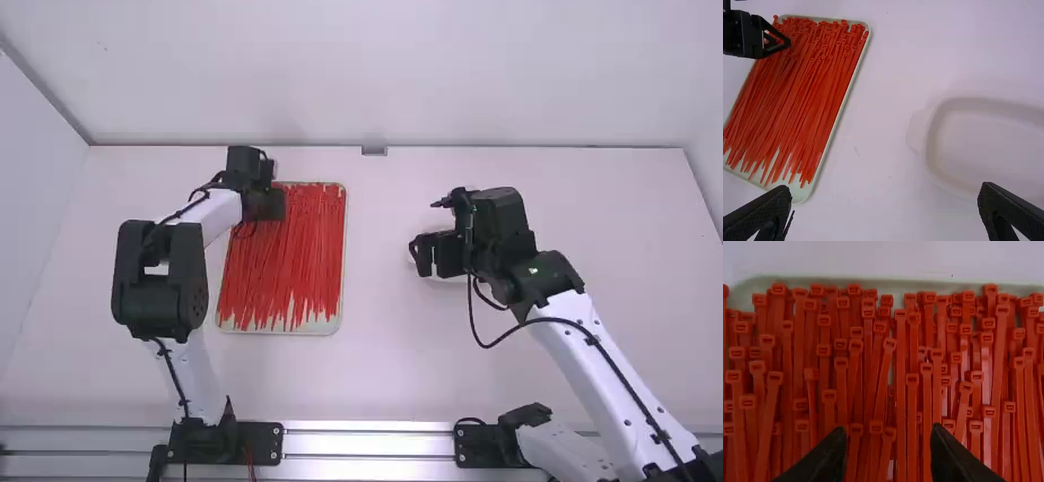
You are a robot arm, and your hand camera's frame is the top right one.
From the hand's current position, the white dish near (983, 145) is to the right.
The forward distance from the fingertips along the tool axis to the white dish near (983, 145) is 18.0 centimetres.
